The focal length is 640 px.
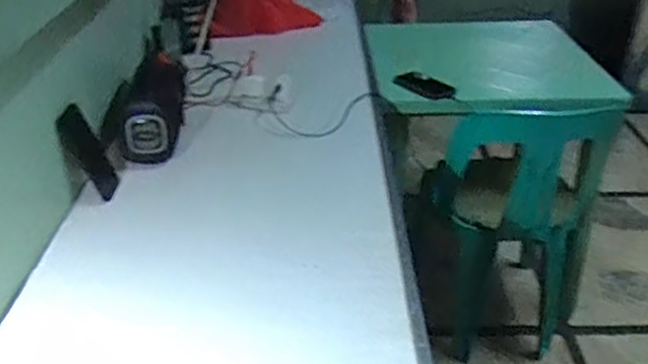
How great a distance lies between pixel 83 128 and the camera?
1.15 m

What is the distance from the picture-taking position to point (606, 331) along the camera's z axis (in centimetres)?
178.9

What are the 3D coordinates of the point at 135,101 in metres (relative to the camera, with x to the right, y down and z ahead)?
(-0.363, -0.155, 1.243)

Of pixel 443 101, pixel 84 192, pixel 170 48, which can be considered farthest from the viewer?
pixel 170 48

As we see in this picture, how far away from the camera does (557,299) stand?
179.8cm

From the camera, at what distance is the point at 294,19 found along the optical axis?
2051 mm

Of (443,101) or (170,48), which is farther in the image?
(170,48)

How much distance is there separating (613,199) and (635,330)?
0.64 m

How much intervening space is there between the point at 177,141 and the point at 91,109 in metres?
0.20

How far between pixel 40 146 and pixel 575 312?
1.46 m

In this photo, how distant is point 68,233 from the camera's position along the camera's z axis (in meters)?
1.07

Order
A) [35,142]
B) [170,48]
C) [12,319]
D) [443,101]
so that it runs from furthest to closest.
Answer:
[170,48] > [443,101] > [35,142] > [12,319]

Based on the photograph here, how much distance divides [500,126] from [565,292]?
588 mm

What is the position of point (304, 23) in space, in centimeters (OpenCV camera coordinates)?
(-6.1, -50.5, 204.9)

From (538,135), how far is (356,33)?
2.696 feet

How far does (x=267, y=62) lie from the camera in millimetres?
1969

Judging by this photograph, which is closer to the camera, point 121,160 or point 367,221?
point 367,221

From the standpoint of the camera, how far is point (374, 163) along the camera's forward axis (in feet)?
4.07

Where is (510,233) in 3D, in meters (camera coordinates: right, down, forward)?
(0.498, 0.138, 1.722)

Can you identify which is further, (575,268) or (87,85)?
(575,268)

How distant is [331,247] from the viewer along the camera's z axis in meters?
1.03

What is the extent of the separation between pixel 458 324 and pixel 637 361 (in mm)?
475

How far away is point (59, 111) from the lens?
1085 millimetres
